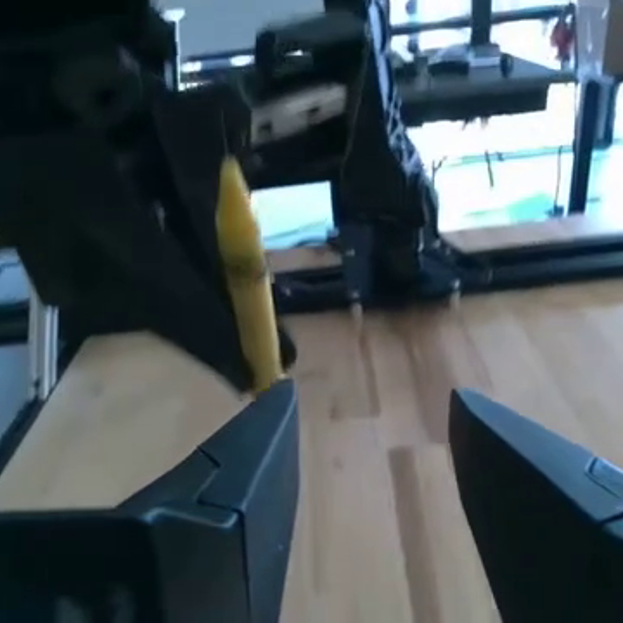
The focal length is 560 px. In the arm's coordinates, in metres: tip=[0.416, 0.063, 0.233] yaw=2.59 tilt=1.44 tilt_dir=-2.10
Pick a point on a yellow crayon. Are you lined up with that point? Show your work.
Yellow crayon: at (250, 326)
Going straight down, the gripper lands: below the image
Offset right in the image ≈ -0.030 m
Offset up in the image ≈ 0.024 m
Image right, in the arm's axes = (cos(yaw), sin(yaw)) = (cos(2.59), sin(2.59)) = (-0.852, 0.524)
Image up, in the arm's axes = (-sin(yaw), cos(yaw)) = (-0.524, -0.852)
Move = offset right × image right + offset up × image up = -0.030 × (-0.852, 0.524) + 0.024 × (-0.524, -0.852) = (0.013, -0.036) m
New position = tip + move = (0.416, 0.063) + (0.013, -0.036) = (0.429, 0.027) m
Distance to move = √(0.013² + (-0.036)²) = 0.038 m
Lined up (within 0.02 m)? 0.038 ≥ 0.02, so no
